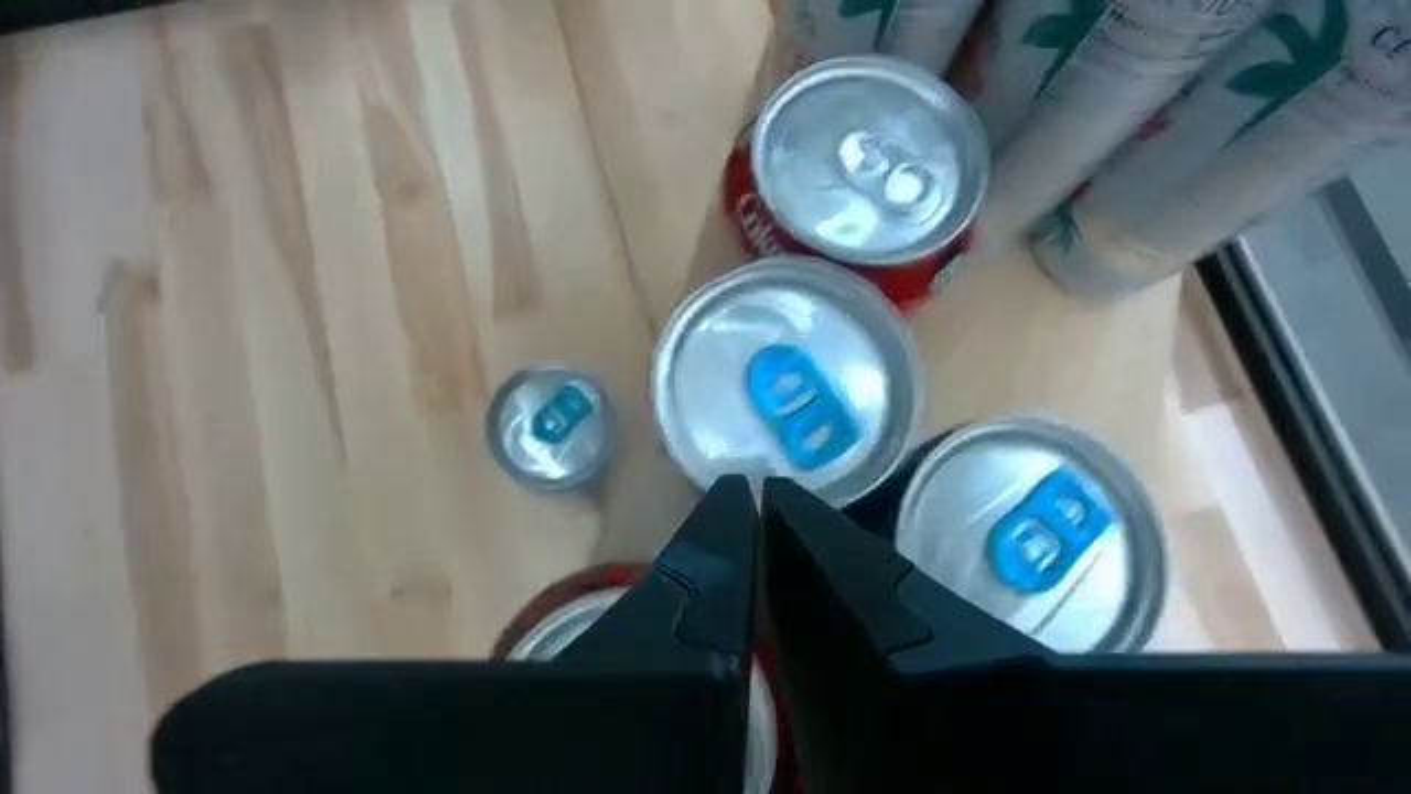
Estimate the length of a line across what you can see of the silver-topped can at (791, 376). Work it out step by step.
Real span: about 5.3 cm
Edge pixels: (655, 361), (920, 392)
Span in the image = sqrt((920 - 655)^2 + (392 - 361)^2) = 267 px
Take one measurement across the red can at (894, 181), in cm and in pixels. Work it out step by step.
Real span: about 5.6 cm
Edge pixels: (747, 130), (976, 210)
Span in the image = sqrt((976 - 747)^2 + (210 - 130)^2) = 243 px
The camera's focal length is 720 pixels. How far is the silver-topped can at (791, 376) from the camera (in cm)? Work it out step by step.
Distance from the camera = focal length * real span / span in the image = 720 * 5.3 / 267 = 14.3 cm
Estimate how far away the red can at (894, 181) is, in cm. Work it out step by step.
Distance from the camera = focal length * real span / span in the image = 720 * 5.6 / 243 = 16.6 cm
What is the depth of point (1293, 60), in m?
0.172
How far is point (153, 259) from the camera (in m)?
0.433
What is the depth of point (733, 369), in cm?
14.3
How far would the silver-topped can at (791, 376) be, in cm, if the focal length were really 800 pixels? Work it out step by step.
Distance from the camera = focal length * real span / span in the image = 800 * 5.3 / 267 = 15.9 cm
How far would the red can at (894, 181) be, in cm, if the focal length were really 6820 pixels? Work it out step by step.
Distance from the camera = focal length * real span / span in the image = 6820 * 5.6 / 243 = 157.2 cm
